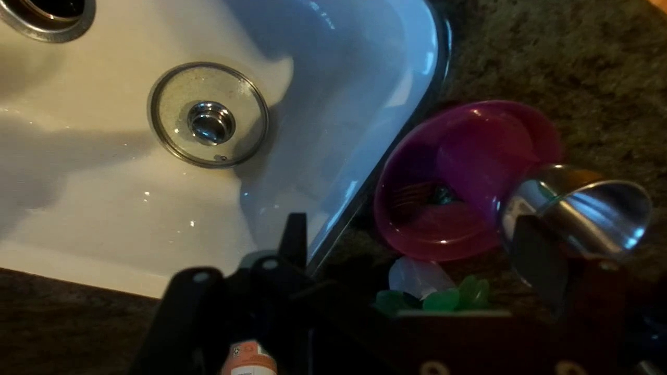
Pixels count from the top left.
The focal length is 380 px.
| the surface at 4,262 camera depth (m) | 0.383 |
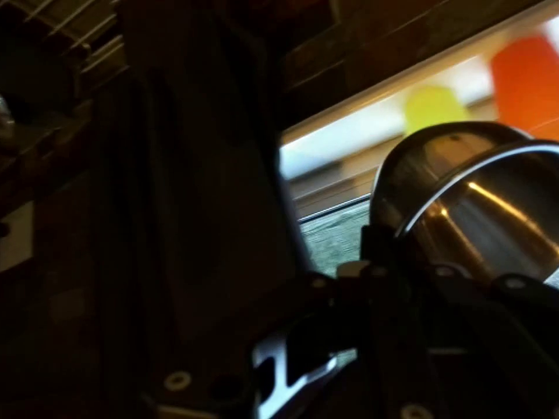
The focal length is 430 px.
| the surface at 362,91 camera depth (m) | 0.435 |
